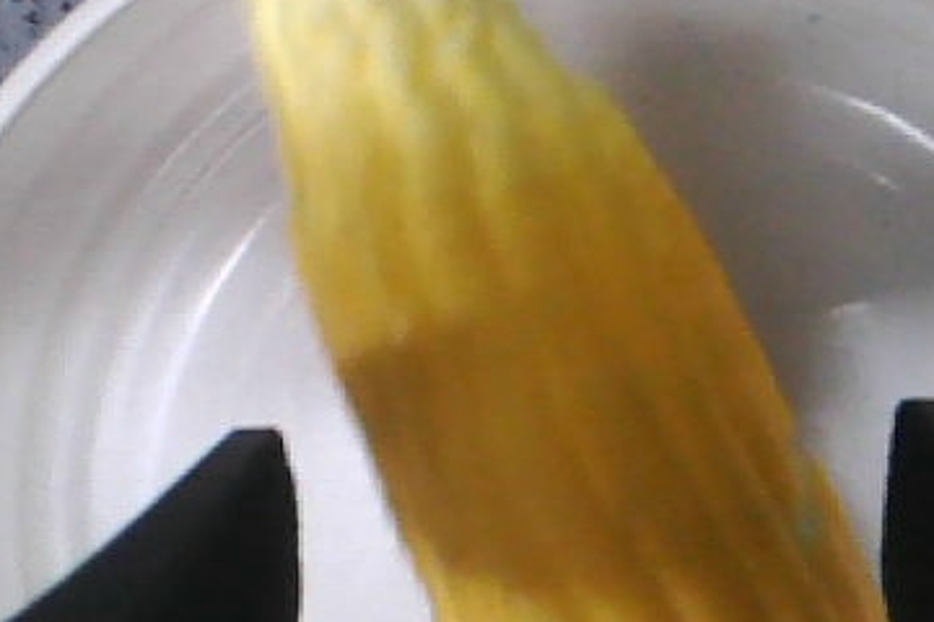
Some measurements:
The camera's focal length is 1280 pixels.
1. Would shoving the corn seen at <647, 574> leftward bring it closer to the middle of the picture?
A: yes
B: no
A
2. To drop the corn seen at <647, 574> out of the shot soonest, which way should the camera pan, left or right?
A: left
B: right
A
